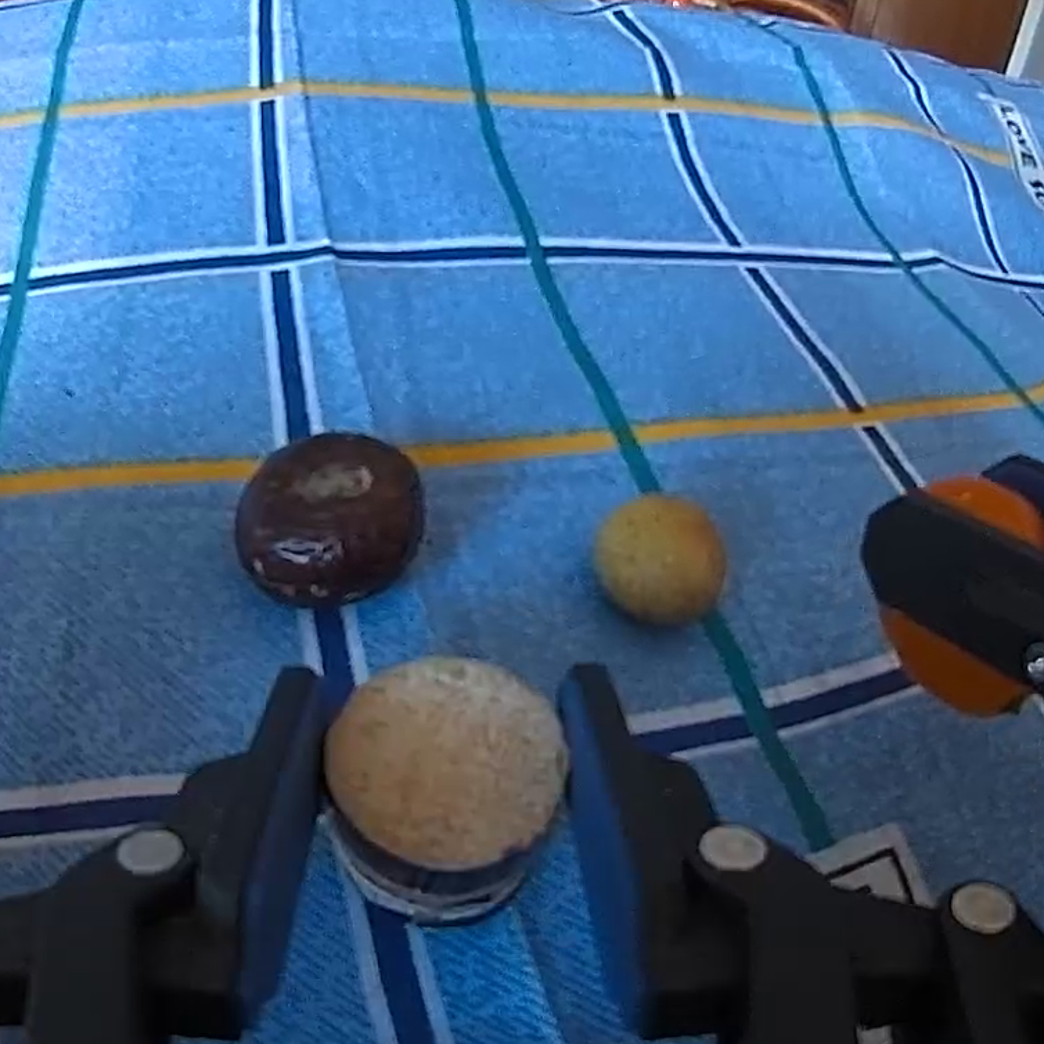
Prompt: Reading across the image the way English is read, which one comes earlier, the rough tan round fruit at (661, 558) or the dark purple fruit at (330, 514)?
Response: the dark purple fruit

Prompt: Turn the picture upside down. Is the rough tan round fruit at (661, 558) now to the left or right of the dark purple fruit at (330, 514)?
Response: left

